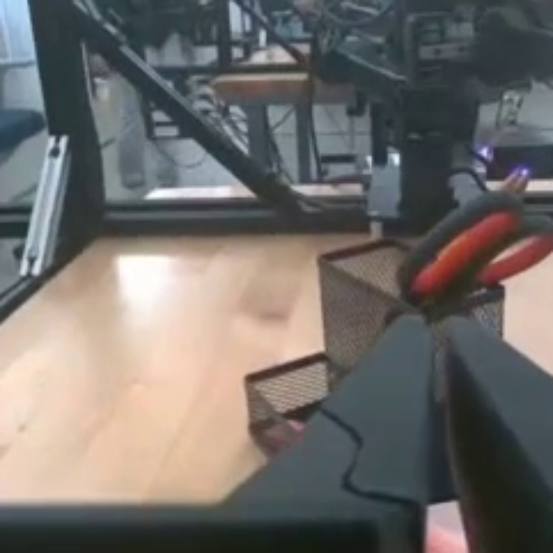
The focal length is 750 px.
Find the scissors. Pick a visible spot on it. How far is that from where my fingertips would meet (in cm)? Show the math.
Where the fingertips would meet: at (446, 359), depth ≈ 10.9 cm
Scissors: at (492, 239), depth ≈ 33.5 cm
Forward = object depth − fingertip depth = 33.5 − 10.9 = 22.6 cm
Right of the fingertips ≈ 4.2 cm
Down from the fingertips ≈ -1.5 cm
Straight-line distance = √(forward² + right² + down²) = √(22.6² + 4.2² + (-1.5)²) = 23.0 cm
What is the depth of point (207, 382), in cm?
48.8
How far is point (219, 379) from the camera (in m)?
0.491
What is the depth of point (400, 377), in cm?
8.2
